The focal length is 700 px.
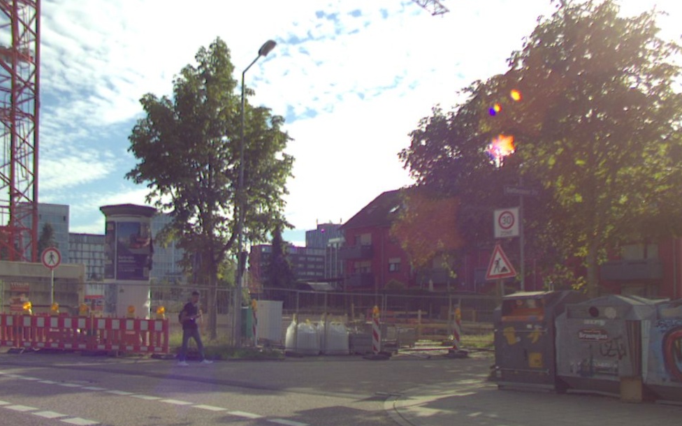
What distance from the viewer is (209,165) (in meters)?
22.0

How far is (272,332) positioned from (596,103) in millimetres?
11678

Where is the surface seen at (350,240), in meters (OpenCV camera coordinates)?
(0.82, 2.90, 75.04)

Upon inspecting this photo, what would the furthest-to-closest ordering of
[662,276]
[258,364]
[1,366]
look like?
[662,276] → [258,364] → [1,366]

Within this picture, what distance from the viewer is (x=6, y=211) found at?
2732 cm

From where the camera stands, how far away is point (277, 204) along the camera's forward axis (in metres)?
22.8

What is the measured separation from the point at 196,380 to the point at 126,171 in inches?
439

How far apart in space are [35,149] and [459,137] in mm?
17082

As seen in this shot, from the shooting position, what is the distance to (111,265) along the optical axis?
19.3 m

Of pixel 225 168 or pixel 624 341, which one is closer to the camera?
pixel 624 341

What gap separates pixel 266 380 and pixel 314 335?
940 cm

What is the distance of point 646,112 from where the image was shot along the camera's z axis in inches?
561

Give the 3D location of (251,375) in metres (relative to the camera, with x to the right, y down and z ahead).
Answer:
(-1.79, 3.17, 13.72)

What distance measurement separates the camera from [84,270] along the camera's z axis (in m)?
27.1

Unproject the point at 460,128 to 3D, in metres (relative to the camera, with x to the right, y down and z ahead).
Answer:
(4.31, -3.04, 27.45)

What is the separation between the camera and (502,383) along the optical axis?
14461 millimetres

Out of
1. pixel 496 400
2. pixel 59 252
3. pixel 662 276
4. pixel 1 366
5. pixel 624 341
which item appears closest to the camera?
pixel 496 400

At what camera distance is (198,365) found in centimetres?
1570

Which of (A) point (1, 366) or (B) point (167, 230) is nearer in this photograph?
(A) point (1, 366)

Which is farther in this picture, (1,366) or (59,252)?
(59,252)

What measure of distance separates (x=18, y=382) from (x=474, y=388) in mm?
8019

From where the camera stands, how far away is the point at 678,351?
36.1 feet

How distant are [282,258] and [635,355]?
48823mm
